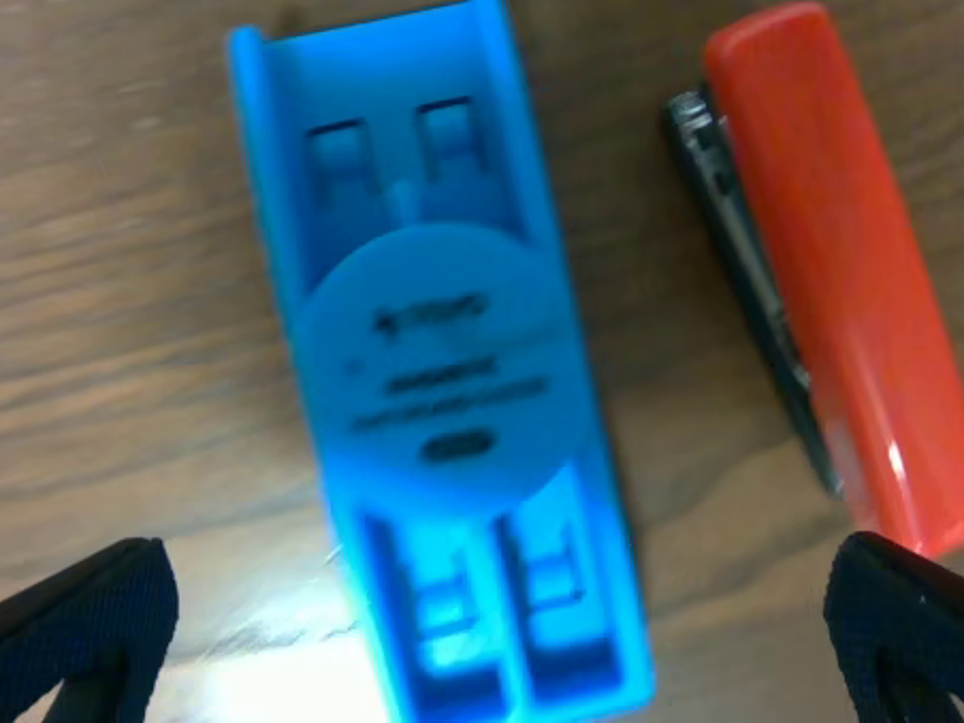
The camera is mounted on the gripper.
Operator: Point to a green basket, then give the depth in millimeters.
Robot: There isn't a green basket in this view.
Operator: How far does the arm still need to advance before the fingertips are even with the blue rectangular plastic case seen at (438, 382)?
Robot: 36 mm
